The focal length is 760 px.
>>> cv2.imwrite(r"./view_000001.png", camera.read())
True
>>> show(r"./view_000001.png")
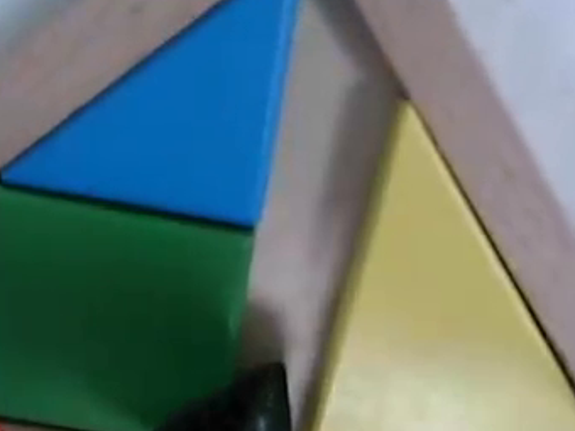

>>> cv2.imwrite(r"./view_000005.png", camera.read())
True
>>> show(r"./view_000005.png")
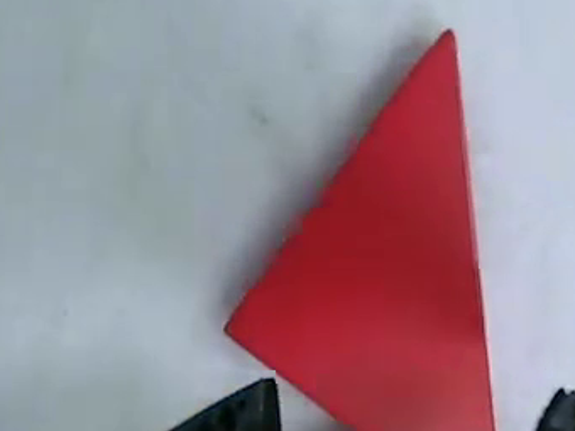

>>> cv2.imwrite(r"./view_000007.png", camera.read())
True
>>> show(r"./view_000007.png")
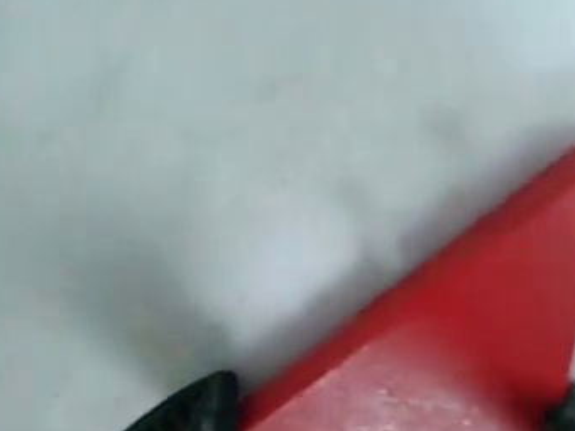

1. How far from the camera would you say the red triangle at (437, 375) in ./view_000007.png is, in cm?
Close to 10.8 centimeters.
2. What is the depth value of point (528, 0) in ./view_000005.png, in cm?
Around 14.0 centimeters.
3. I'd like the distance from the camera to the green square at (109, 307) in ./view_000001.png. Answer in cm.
10.9 centimeters, roughly.
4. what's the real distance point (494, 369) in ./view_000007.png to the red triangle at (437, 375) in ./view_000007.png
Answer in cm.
About 0.8 centimeters.
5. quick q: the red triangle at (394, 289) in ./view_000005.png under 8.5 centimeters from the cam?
no
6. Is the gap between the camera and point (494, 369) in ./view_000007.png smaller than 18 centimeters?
yes
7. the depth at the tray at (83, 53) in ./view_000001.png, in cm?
Maybe 9.8 centimeters.
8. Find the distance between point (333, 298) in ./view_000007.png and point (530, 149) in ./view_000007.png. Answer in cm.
Roughly 3.3 centimeters in a straight line.
